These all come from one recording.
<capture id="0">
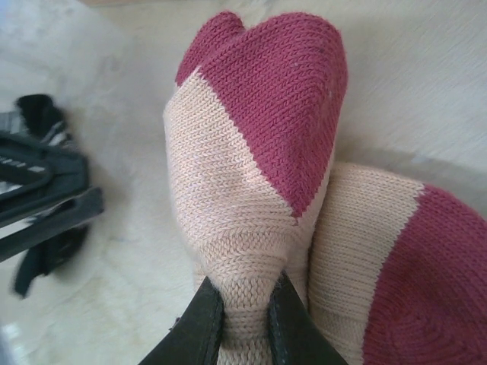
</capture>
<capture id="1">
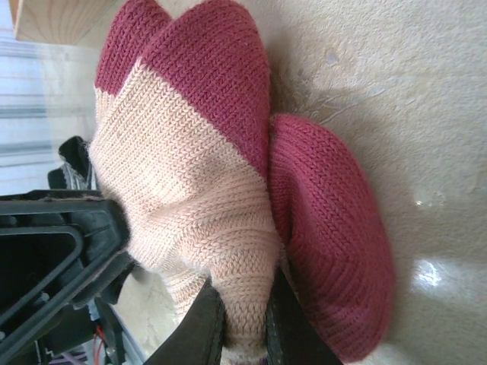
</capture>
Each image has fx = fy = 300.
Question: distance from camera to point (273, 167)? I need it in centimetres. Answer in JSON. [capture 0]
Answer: {"answer_cm": 8.4}

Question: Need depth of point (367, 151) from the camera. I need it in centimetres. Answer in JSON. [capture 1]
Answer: {"answer_cm": 7.8}

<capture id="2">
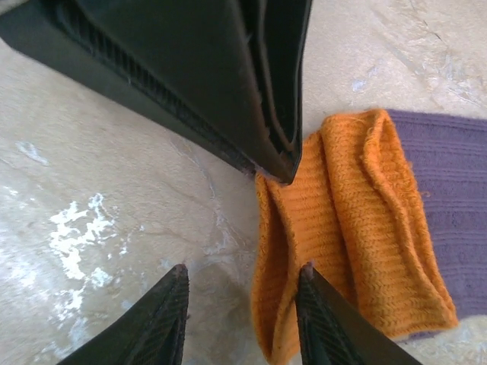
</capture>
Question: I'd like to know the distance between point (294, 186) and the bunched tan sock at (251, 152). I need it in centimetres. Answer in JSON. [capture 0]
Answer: {"answer_cm": 1.6}

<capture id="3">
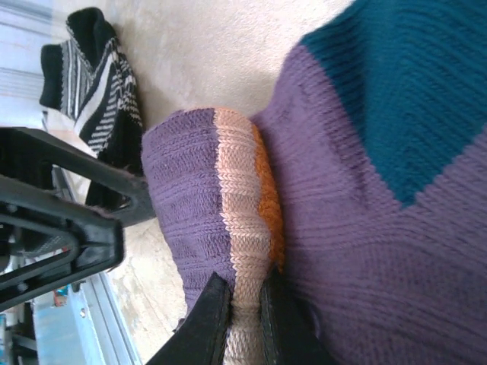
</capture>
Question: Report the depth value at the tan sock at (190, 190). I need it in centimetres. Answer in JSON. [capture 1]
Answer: {"answer_cm": 8.2}

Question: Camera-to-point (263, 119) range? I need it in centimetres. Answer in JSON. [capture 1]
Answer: {"answer_cm": 8.4}

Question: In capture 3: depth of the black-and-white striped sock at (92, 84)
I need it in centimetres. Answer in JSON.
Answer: {"answer_cm": 24.1}

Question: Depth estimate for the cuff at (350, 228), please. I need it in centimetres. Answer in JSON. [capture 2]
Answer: {"answer_cm": 10.7}

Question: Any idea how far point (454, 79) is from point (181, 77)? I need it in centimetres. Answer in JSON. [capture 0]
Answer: {"answer_cm": 8.9}

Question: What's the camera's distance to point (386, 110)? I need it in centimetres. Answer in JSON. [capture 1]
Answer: {"answer_cm": 7.3}

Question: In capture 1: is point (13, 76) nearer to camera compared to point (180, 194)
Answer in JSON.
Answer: {"answer": false}

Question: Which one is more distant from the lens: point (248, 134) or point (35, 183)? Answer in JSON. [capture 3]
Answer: {"answer": "point (35, 183)"}

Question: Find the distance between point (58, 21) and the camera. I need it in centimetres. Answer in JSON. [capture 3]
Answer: {"answer_cm": 44.7}

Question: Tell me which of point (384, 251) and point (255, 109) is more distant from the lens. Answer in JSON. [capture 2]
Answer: {"answer": "point (384, 251)"}

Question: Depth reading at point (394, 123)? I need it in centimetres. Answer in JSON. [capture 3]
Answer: {"answer_cm": 7.0}

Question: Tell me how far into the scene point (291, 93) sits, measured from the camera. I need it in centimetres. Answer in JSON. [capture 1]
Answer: {"answer_cm": 9.5}

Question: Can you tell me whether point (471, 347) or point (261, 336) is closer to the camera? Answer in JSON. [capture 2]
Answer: {"answer": "point (261, 336)"}

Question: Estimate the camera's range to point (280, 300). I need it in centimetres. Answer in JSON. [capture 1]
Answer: {"answer_cm": 6.9}

